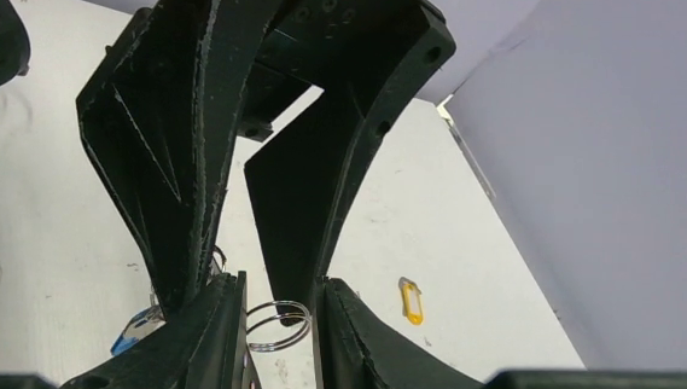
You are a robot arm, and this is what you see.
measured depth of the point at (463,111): 98.1 cm
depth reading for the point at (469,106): 97.3 cm
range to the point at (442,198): 78.0 cm
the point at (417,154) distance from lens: 82.4 cm
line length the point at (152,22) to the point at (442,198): 66.2 cm
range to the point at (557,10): 85.9 cm
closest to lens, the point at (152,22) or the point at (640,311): the point at (152,22)
